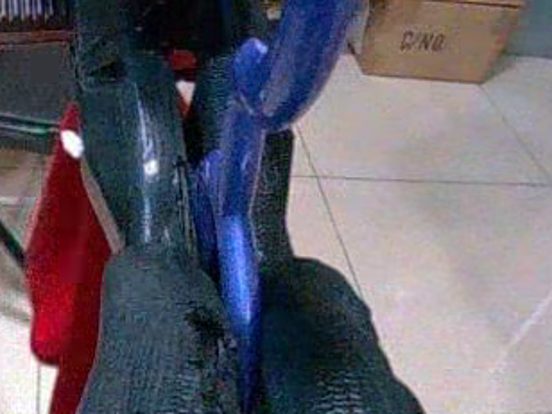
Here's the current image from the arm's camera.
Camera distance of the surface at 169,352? Approximately 6.5 centimeters.
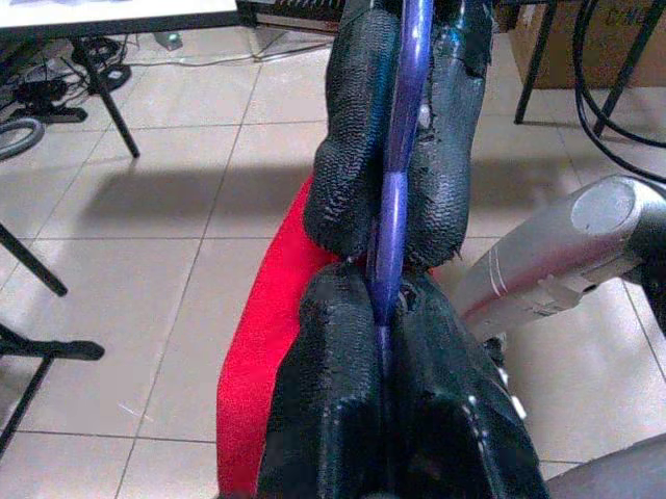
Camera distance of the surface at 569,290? Approximately 41.8 centimeters.
